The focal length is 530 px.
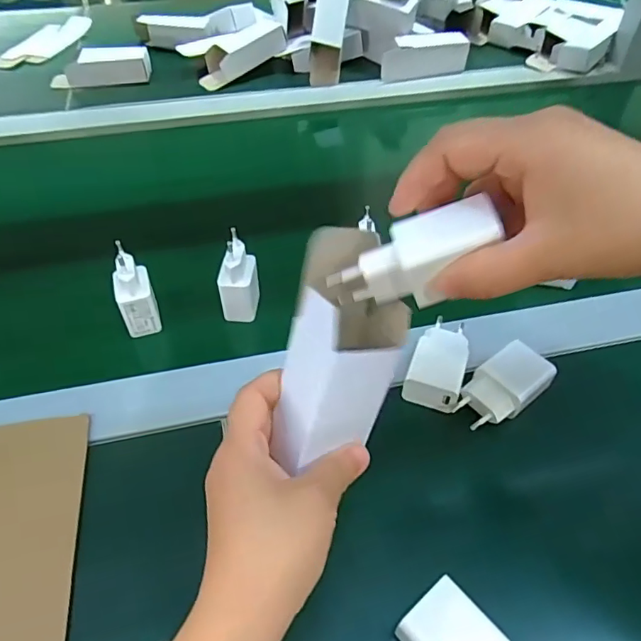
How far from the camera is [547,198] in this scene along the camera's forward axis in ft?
0.662

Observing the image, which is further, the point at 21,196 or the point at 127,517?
the point at 21,196

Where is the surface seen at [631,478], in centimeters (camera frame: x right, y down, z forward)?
(26.4, 13.4, 45.0)

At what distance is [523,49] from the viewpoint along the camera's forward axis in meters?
0.824

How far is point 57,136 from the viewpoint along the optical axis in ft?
2.412

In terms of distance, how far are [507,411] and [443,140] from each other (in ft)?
0.732

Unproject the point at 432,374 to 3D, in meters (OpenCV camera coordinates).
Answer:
(0.081, 0.039, 0.382)

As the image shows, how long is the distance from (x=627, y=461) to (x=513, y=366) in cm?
16.7

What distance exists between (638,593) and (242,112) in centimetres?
73.4

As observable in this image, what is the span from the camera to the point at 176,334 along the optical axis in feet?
1.537

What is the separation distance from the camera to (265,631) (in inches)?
8.78

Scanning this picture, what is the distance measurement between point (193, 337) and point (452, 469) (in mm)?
305

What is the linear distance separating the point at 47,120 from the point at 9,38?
23.9 centimetres

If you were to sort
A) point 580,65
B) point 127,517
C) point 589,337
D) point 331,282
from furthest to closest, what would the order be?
point 580,65 > point 589,337 > point 127,517 > point 331,282

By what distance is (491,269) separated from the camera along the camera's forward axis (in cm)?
21.9

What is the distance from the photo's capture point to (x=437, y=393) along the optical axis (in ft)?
1.248

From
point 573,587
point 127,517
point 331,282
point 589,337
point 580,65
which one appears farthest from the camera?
point 580,65

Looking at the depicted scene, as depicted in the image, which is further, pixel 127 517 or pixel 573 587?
pixel 573 587

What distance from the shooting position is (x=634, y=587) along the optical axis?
1.449 feet

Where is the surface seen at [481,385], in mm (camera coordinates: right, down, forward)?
(115, 46, 378)

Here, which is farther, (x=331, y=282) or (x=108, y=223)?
(x=108, y=223)

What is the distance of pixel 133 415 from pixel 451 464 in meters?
0.338

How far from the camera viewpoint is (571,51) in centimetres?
76.9
